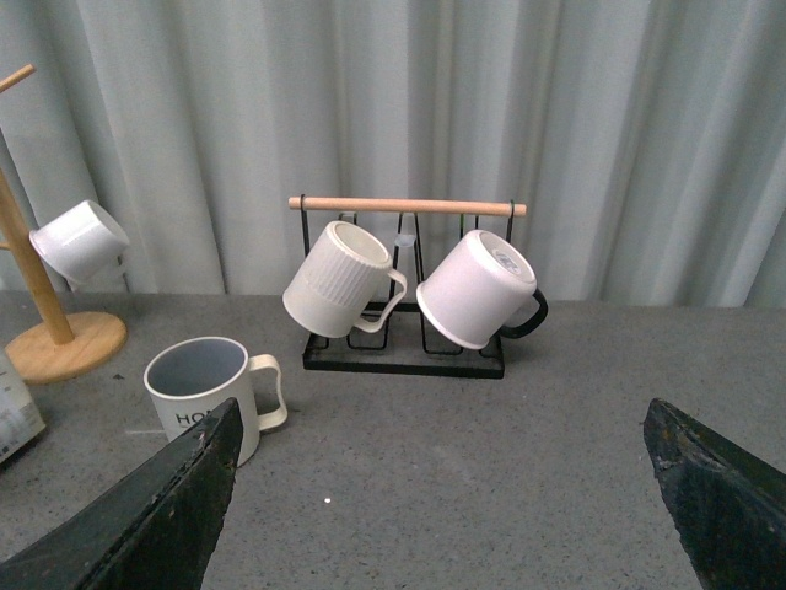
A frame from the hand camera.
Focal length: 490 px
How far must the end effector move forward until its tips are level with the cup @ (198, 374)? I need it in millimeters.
275 millimeters
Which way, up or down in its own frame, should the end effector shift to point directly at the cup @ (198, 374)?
Down
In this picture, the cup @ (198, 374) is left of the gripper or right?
Left
